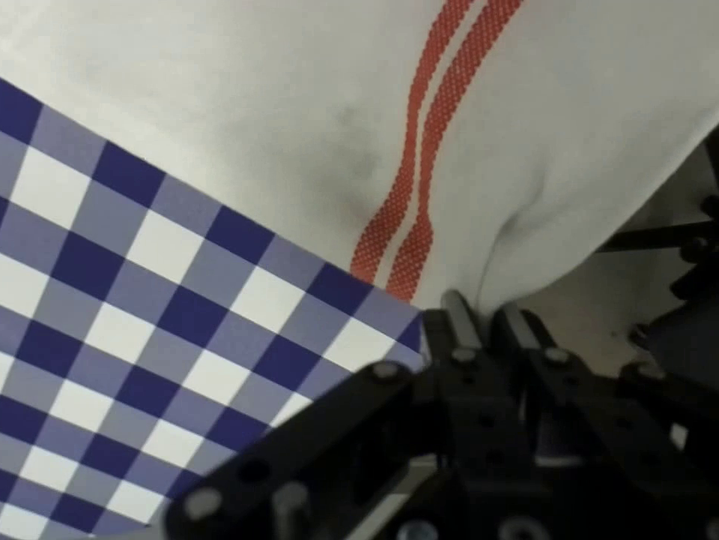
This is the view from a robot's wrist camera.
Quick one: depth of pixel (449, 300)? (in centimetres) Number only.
16.4
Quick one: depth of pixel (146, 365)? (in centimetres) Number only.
44.9
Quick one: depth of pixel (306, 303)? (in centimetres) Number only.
41.9
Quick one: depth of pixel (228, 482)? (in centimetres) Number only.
8.8
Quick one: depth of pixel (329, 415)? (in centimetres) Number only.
10.5
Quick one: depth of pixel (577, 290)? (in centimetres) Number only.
143.5
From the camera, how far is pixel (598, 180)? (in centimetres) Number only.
16.4
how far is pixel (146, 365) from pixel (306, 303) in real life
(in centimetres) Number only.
14.5
